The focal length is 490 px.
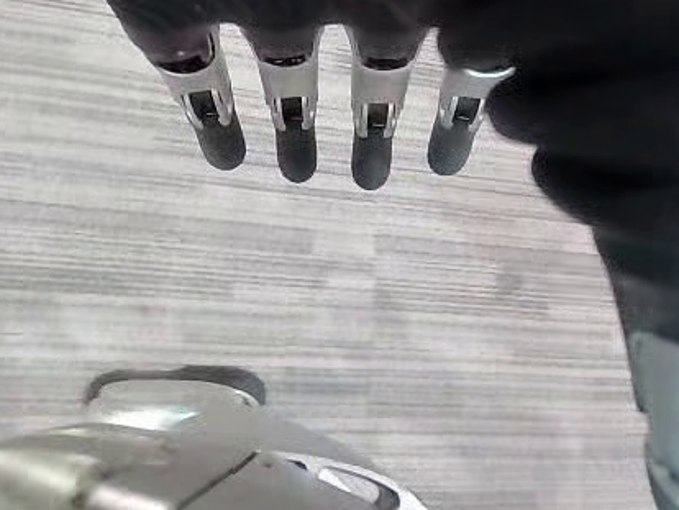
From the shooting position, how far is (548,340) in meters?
0.643

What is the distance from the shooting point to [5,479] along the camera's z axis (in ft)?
0.494

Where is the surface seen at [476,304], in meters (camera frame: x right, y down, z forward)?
(0.175, 0.063, 0.627)

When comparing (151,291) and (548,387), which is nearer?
(151,291)

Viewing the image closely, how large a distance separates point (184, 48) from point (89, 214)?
0.502 m

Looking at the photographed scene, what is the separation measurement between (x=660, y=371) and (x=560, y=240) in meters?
0.636

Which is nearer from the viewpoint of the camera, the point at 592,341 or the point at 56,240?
the point at 56,240

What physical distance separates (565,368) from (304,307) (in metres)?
0.356

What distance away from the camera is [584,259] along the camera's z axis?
2.197 feet

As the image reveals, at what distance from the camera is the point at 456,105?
14.1 cm

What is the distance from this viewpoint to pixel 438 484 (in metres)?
0.591

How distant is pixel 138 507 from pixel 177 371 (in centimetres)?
43.3

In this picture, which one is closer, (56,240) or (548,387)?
(56,240)

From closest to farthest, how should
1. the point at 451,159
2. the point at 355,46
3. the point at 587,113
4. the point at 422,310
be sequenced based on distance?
1. the point at 587,113
2. the point at 355,46
3. the point at 451,159
4. the point at 422,310

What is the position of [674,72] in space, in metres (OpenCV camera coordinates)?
(0.034, -0.019, 0.052)

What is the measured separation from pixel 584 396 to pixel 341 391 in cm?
33.1

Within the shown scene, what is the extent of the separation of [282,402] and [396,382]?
0.452 ft

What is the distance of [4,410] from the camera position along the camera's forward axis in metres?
0.509

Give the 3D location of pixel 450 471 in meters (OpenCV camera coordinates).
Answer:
(0.138, 0.267, 0.596)

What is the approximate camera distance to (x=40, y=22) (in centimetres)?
58.0

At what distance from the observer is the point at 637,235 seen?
67 mm

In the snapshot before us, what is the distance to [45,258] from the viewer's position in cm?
53.9

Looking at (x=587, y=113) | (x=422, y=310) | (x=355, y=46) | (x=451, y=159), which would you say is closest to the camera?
(x=587, y=113)
